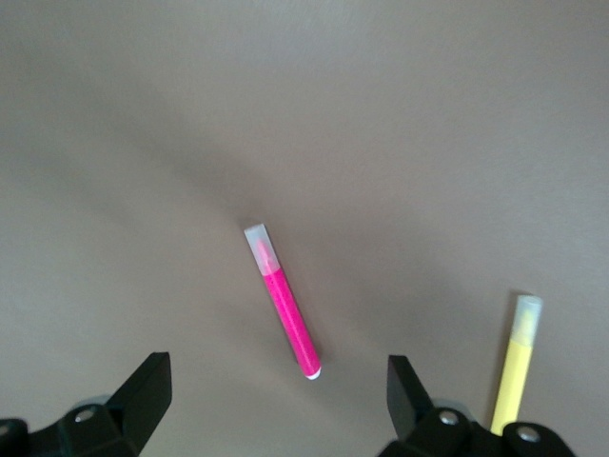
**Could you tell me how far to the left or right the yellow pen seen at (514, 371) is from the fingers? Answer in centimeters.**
16.7 centimeters to the right, roughly.

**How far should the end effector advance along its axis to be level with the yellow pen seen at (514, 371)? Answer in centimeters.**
Estimated 10.2 centimeters.

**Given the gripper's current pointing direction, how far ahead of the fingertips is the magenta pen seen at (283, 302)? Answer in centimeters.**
I'd say 10.3 centimeters.

